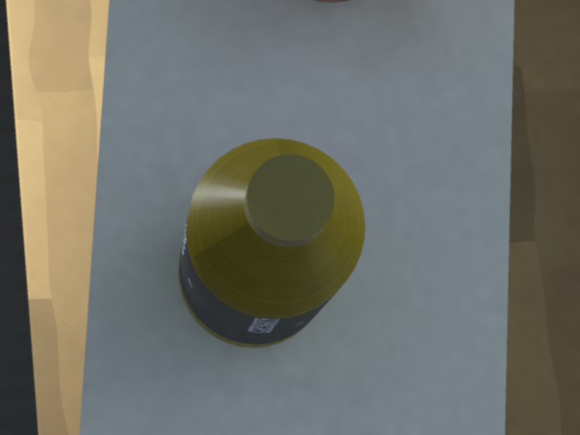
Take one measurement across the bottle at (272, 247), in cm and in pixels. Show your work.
Physical size ~ 6.5 cm
Opposite edges: (199, 182), (329, 298)
Apparent size = sqrt((329 - 199)**2 + (298 - 182)**2) = 174 px
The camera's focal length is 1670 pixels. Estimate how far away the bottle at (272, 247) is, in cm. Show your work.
Distance from the camera = focal length * physical size / apparent size = 1670 * 6.5 / 174 = 62.4 cm
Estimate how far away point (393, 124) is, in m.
0.759
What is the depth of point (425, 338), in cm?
74.3
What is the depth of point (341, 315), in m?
0.741
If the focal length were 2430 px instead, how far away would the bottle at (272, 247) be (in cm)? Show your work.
Distance from the camera = focal length * physical size / apparent size = 2430 * 6.5 / 174 = 90.8 cm
